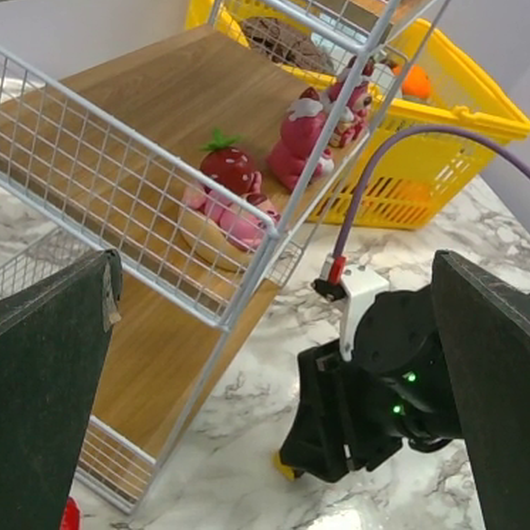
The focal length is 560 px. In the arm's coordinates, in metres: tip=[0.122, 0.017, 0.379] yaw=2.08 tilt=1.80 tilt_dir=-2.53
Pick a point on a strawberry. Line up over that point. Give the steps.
Strawberry: at (226, 164)
Going straight down, the gripper lands: below the image
Gap right in the image ≈ -0.006 m
Gap up in the image ≈ 0.145 m
Image right, in the arm's axes = (cos(yaw), sin(yaw)) = (cos(2.08), sin(2.08)) = (-0.487, 0.873)
Image up, in the arm's axes = (-sin(yaw), cos(yaw)) = (-0.873, -0.487)
Move = gap right × image right + gap up × image up = -0.006 × (-0.487, 0.873) + 0.145 × (-0.873, -0.487) = (-0.124, -0.076) m
Target = tip + move = (0.122, 0.017) + (-0.124, -0.076) = (-0.002, -0.059) m
Distance to move = √((-0.124)² + (-0.076)²) = 0.145 m
Lined up before the move (within 0.02 m)? 0.145 ≥ 0.02, so no
